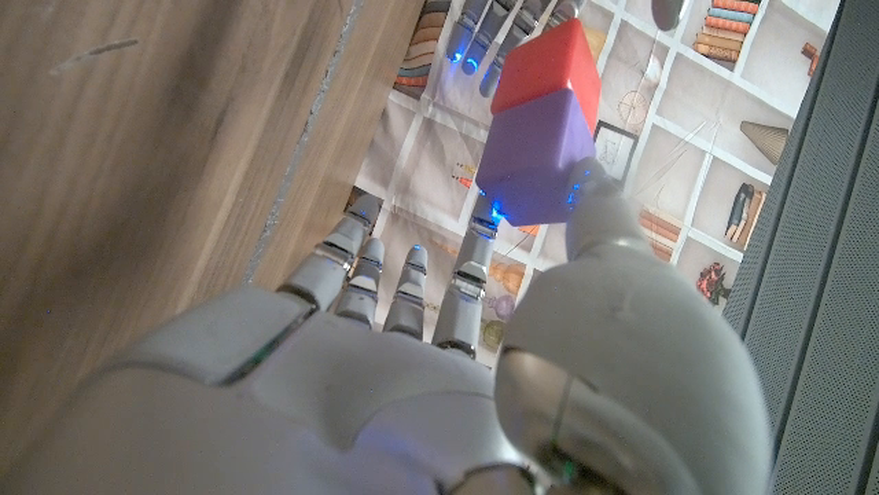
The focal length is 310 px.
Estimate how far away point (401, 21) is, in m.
0.496
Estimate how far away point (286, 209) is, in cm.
34.2
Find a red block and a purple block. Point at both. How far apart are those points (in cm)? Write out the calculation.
Red block: at (551, 63), depth ~ 13.3 cm
Purple block: at (539, 143), depth ~ 12.2 cm
Offset across the image ~ 3.7 cm
Depth offset = 13.3 - 12.2 = 1.1 cm
Distance = sqrt(offset across the image**2 + depth offset**2) = sqrt(3.7**2 + 1.1**2) = 3.9 cm
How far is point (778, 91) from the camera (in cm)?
65.3
